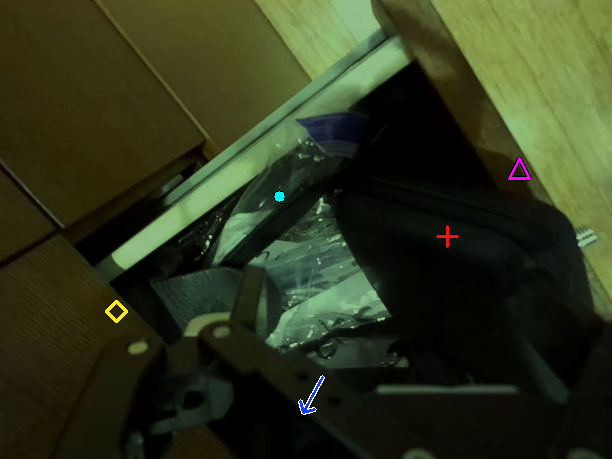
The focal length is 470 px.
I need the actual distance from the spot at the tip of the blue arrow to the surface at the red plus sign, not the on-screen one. It's about 0.127 m.
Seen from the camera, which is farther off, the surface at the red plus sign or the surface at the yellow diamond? The surface at the yellow diamond is further away.
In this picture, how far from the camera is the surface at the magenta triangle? 0.203 m, roughly.
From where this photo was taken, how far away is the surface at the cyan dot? It's about 0.258 m away.
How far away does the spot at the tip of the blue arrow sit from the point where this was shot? About 0.081 m from the camera.
